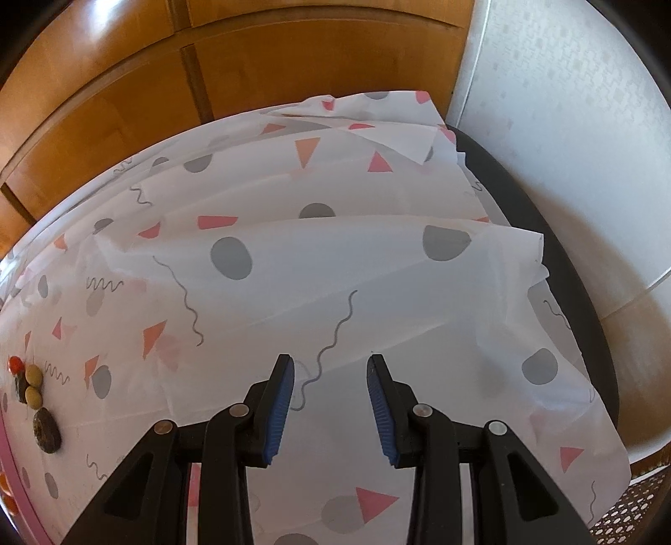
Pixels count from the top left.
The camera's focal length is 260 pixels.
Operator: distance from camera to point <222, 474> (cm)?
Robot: 4.8
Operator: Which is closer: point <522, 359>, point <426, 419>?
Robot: point <426, 419>
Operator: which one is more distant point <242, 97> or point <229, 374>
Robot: point <242, 97>
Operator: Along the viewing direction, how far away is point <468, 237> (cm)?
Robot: 13.6
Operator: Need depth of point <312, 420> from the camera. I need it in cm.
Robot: 14.4
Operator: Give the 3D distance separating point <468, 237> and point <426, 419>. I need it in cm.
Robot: 11.2
